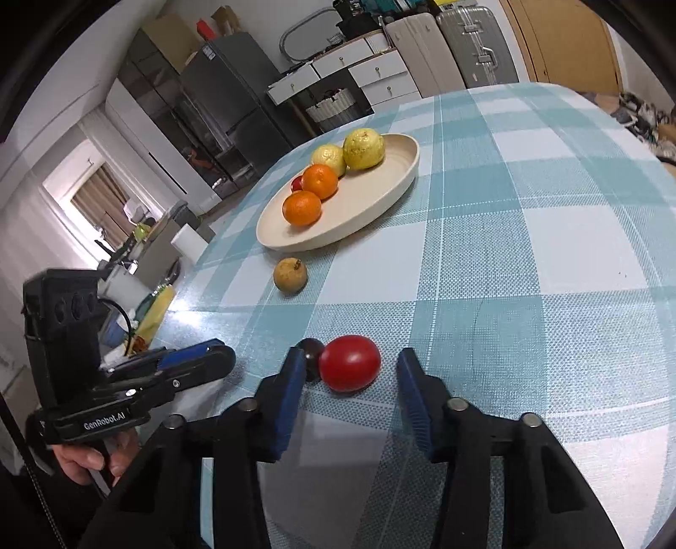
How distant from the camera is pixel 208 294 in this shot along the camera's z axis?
0.30m

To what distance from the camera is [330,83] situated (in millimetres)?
1511

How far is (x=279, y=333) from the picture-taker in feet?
0.61

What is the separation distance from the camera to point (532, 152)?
0.17m

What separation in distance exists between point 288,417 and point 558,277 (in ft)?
0.48

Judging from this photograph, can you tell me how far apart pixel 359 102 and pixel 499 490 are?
2.05m

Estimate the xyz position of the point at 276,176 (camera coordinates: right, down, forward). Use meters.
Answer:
(-0.148, -0.233, 0.472)

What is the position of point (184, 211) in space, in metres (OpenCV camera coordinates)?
(-1.111, -0.543, 1.424)

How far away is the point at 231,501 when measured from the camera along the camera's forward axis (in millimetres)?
41

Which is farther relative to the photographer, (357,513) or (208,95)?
(208,95)

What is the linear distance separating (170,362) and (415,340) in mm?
160

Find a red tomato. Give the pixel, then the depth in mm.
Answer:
(350, 368), 116 mm

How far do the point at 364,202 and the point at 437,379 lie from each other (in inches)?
7.19

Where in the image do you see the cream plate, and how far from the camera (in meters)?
[406, 178], 0.183 meters

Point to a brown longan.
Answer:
(290, 275)

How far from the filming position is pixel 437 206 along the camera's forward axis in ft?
0.61

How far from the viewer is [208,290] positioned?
12.03 inches

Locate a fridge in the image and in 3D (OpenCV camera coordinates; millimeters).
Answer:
(228,106), at (-925, -1420, 1441)

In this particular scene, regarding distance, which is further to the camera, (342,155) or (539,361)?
(342,155)

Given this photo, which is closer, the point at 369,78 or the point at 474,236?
the point at 474,236

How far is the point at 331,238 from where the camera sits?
0.639 ft
